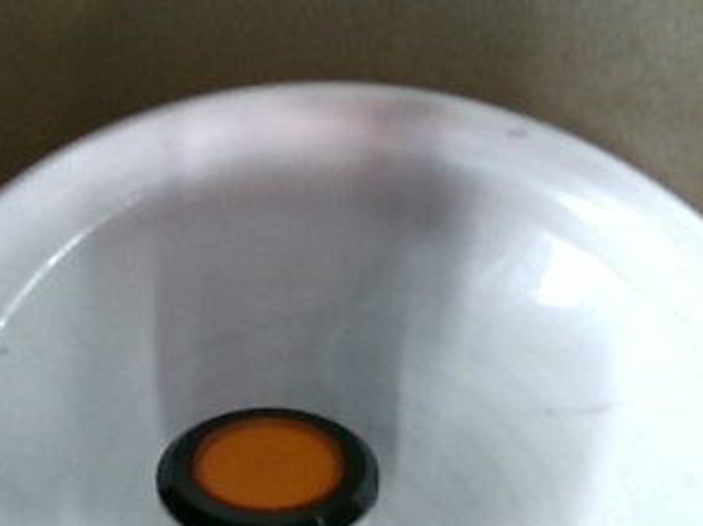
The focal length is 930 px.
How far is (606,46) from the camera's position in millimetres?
156

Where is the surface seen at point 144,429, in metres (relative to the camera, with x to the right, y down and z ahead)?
(-0.039, 0.031, 0.173)

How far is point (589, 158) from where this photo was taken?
5.57 inches

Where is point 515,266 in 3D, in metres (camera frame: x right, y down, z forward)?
(0.028, 0.001, 0.161)

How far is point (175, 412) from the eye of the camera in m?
0.172

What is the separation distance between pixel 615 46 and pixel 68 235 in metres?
0.098

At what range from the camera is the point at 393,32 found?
158mm

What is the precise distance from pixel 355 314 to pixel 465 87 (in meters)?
0.044

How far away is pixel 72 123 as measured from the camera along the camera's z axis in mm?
165

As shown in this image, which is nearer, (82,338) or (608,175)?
(608,175)

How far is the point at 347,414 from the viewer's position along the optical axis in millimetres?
171

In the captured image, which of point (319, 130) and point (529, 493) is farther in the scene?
point (529, 493)

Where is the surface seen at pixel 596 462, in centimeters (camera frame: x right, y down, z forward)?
(4.5, 3.7, 17.0)

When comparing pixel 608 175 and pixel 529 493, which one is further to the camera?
pixel 529 493

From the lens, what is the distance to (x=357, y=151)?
155mm

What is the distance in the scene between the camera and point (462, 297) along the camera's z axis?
6.44 inches

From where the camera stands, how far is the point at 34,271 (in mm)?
163

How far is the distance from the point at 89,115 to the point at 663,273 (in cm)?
10.2

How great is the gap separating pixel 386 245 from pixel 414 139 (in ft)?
0.068

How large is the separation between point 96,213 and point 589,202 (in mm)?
83

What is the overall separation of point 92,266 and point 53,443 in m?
0.037
